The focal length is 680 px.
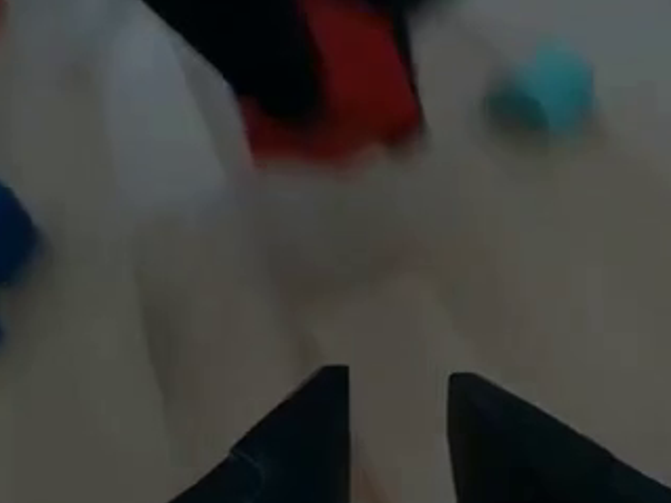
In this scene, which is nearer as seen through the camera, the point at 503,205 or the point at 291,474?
the point at 291,474

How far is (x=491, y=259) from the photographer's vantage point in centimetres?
23.0

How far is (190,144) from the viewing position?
1.029 ft

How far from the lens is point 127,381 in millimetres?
221

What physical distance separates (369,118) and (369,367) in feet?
0.265

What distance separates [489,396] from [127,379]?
0.519ft

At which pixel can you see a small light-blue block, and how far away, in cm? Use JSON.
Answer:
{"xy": [541, 89], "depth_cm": 26.7}

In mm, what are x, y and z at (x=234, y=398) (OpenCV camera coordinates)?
(-31, 45, 208)

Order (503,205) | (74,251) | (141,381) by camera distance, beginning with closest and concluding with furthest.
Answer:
(141,381) < (503,205) < (74,251)

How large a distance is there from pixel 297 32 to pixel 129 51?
27.7 cm

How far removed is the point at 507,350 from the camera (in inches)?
7.95

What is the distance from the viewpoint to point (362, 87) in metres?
0.160

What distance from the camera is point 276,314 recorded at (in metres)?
0.230

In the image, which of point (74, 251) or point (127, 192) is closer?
point (74, 251)

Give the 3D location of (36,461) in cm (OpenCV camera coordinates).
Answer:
(-9.1, 6.4, 20.5)

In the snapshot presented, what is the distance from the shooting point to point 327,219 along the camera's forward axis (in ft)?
0.851

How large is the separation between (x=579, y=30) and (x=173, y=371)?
9.50 inches

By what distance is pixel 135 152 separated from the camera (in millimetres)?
318
